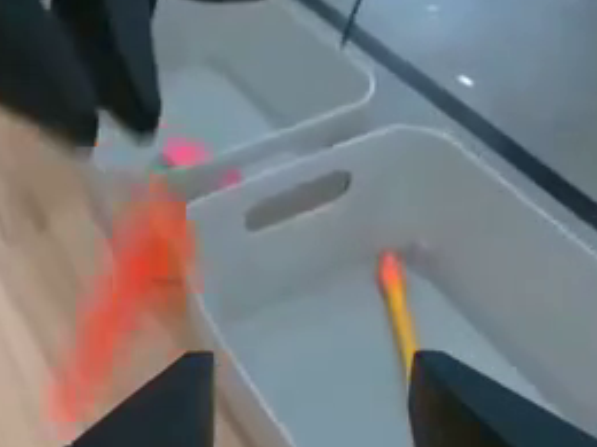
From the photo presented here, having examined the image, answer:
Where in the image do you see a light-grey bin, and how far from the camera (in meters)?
(513, 331), 0.344 meters

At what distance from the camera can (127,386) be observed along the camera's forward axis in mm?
332

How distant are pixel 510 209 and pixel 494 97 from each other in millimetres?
1736

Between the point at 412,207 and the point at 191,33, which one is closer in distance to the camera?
the point at 412,207

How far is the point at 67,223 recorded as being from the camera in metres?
0.408

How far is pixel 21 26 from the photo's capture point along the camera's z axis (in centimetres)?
14.0

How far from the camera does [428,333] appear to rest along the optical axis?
35.7cm

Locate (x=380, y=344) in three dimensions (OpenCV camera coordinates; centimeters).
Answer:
(3.8, 5.8, 35.2)

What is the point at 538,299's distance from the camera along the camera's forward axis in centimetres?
32.4

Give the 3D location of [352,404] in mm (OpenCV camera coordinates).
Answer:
(23, 81, 328)

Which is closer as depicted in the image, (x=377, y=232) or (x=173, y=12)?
(x=377, y=232)

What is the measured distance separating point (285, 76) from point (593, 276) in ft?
0.712

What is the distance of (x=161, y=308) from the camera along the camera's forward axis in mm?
366

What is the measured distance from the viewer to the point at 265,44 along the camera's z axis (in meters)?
0.444

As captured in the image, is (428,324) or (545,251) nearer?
(545,251)

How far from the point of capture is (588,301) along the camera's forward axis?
0.298 m

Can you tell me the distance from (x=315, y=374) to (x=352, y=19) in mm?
2036

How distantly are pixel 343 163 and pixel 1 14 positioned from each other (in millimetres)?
215
